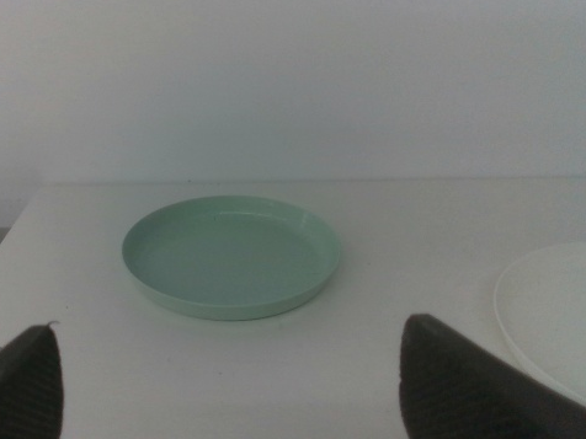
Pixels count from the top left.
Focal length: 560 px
Which direction and how far sideways to align the fingertips with the white dish at (x=558, y=322)?
A. 9.4 inches to the right B. 9.4 inches to the left
A.

How much more must the gripper move forward for its fingers to be level with the mint green dish at (x=232, y=257)?
A. 6.5 inches B. 13.1 inches C. 4.6 inches D. 9.2 inches
B.

Suppose you drive the end effector forward by 4 inches. Would you still come up short of the white dish at (x=558, y=322)?
A. Yes B. No
A.

